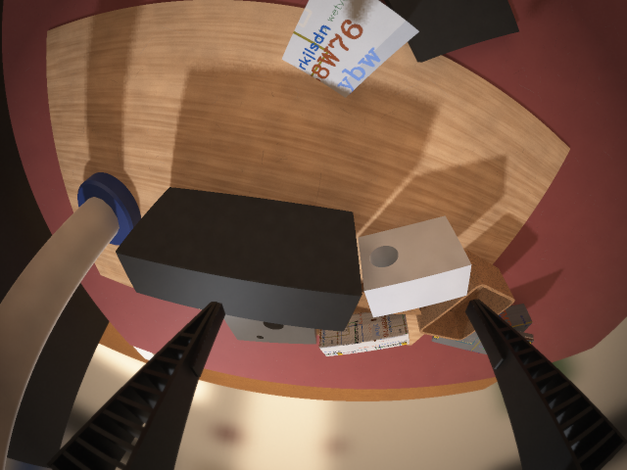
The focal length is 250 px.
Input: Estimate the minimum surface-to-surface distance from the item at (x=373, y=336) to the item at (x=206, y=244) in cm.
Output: 11.6
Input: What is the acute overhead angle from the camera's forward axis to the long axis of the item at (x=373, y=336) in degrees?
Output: 67
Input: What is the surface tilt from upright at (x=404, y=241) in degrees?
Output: 0
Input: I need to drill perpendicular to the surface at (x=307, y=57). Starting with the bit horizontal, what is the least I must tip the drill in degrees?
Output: 45
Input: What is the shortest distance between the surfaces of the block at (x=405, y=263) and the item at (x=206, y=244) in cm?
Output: 1.2
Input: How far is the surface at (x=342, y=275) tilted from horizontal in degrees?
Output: 90
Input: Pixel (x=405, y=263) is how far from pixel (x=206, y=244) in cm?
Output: 15.0
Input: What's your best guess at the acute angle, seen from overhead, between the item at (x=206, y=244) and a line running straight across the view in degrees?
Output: 8
